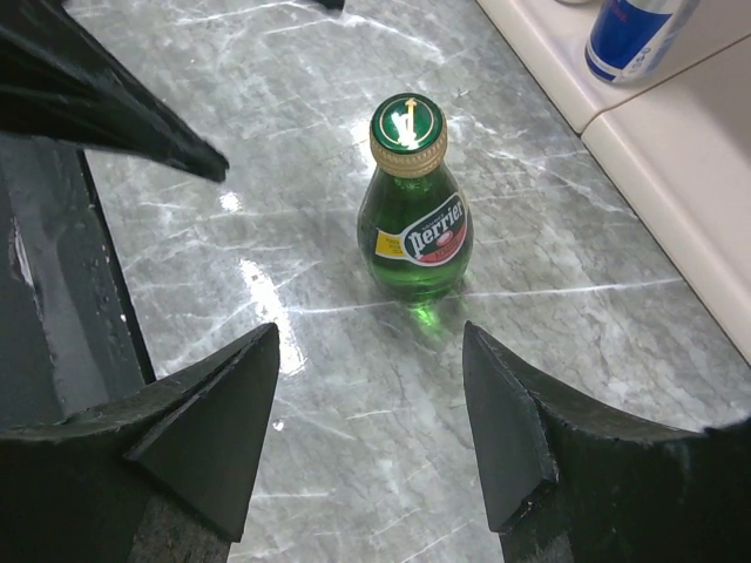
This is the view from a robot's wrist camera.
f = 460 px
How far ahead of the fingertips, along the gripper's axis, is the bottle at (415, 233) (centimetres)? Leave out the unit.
7.2

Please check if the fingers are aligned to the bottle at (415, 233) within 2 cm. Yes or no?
No.

